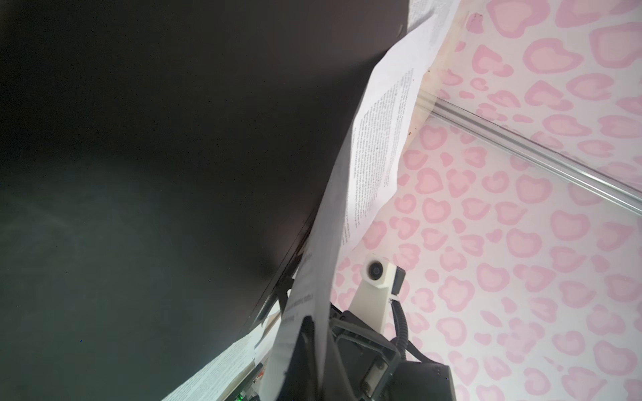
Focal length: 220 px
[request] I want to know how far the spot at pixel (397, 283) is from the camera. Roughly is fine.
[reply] 26 cm.
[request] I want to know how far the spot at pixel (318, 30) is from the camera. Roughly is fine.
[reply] 9 cm.
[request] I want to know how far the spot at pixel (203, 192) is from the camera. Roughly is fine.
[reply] 9 cm.
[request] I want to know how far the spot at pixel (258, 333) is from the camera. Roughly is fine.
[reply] 32 cm.
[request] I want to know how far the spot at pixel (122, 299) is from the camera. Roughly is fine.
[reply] 8 cm.
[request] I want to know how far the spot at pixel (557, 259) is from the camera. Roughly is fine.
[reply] 54 cm.
